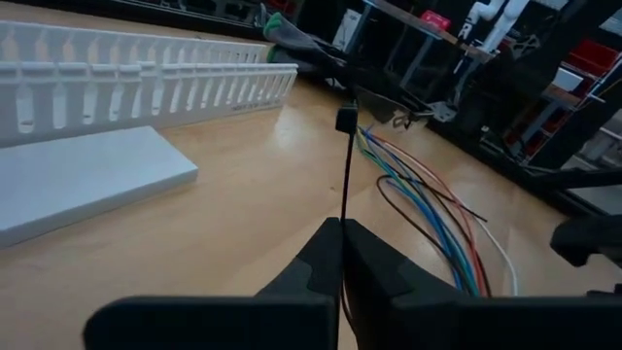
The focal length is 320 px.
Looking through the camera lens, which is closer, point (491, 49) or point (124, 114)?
point (124, 114)

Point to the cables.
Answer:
(429, 209)

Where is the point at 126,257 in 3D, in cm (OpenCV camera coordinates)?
(-8.0, 3.4, 13.4)

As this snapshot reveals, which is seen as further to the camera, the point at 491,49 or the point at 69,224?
the point at 491,49

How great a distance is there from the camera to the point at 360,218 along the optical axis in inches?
9.27

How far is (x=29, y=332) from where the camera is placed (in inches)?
3.92

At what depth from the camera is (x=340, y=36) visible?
3.910m

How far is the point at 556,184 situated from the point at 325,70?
1.244ft

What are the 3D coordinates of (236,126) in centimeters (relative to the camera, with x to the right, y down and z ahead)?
(-6.5, -4.3, 26.8)

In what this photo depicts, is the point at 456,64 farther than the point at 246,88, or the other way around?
the point at 456,64

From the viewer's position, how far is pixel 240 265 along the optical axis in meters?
0.155

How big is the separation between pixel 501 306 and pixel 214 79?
0.237m

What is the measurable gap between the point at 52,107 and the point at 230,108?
0.438ft

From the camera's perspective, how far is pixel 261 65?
0.277m

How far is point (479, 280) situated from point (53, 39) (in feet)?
1.049

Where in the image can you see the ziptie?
[346, 180]

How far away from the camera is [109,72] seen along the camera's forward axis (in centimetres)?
16.7

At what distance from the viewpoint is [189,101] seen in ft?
0.746

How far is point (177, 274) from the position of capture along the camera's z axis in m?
0.137
